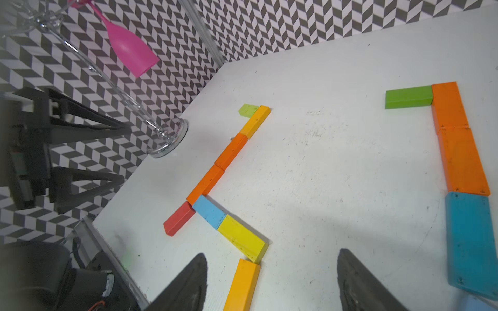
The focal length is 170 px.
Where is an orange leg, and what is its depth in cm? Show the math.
Location: (242, 285)
Edges: (231, 284), (253, 291)
Apparent size = √((253 − 231)² + (291 − 284)²) = 23 px
Actual size ≈ 3.0 cm
Distance from the camera = focal length × actual size / apparent size = 170 × 3.0 / 23 = 22.2 cm
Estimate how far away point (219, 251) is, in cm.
27.1
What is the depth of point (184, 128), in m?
0.542
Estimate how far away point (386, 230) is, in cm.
20.4
